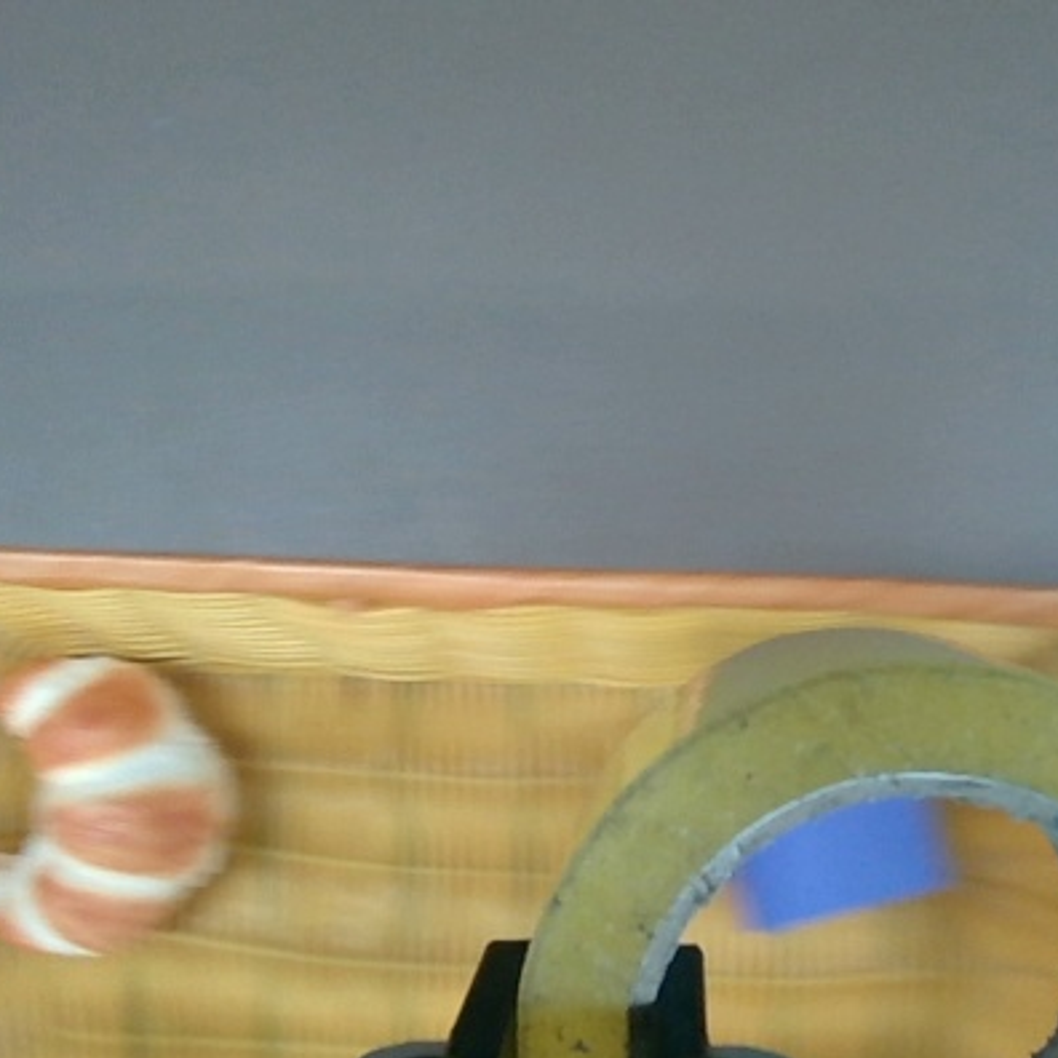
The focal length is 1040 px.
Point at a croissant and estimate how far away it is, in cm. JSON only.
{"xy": [132, 781], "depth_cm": 31.8}
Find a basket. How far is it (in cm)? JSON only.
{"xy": [423, 728], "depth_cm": 36.4}
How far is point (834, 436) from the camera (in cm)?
36.0
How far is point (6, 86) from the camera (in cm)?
35.3
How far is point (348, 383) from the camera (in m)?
0.359
